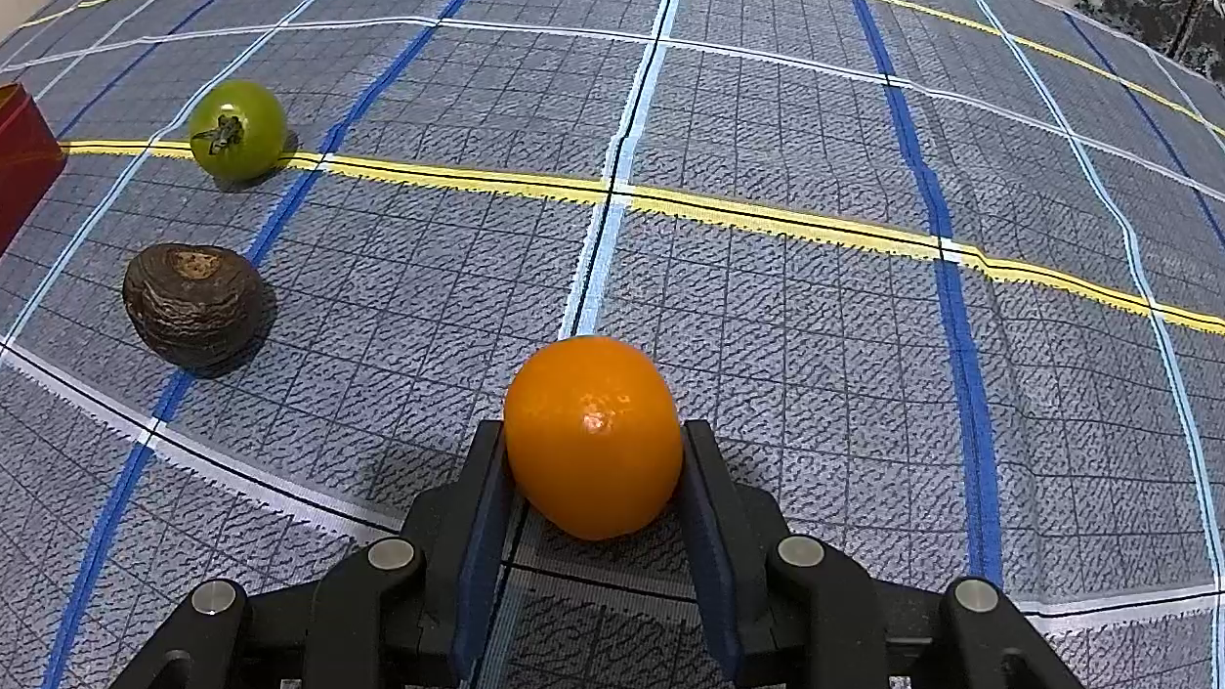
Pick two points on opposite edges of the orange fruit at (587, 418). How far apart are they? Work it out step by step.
Actual size: about 3.8 cm
Edges: (565, 340), (621, 536)
Size in the image = sqrt((621 - 565)^2 + (536 - 340)^2) = 204 px
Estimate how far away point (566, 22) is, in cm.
25.8
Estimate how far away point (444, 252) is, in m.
0.168
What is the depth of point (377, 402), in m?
0.137
